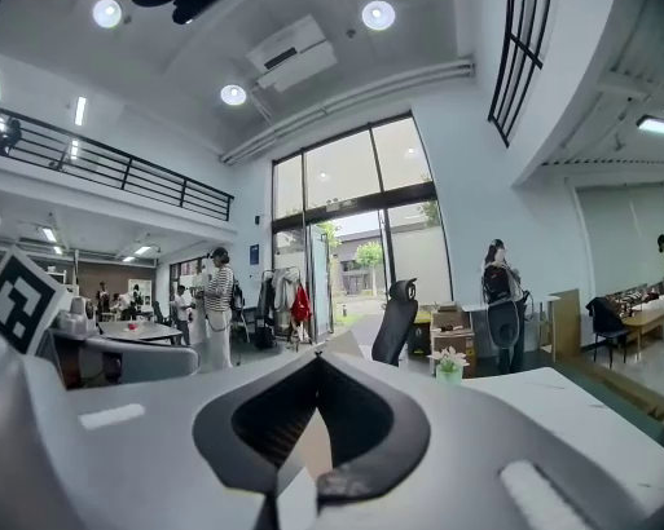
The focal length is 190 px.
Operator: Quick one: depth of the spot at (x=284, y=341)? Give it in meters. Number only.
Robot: 3.49
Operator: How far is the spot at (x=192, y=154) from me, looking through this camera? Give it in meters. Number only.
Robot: 3.43
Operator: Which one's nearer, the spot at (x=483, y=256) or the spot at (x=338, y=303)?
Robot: spot at (x=483, y=256)
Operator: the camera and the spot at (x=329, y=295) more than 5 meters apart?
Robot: No
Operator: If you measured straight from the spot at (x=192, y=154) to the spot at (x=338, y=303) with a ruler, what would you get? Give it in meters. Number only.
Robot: 4.66
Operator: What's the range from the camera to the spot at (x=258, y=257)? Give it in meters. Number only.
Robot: 3.87
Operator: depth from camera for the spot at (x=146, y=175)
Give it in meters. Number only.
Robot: 2.59
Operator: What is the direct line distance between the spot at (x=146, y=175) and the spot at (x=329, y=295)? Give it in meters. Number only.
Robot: 4.39
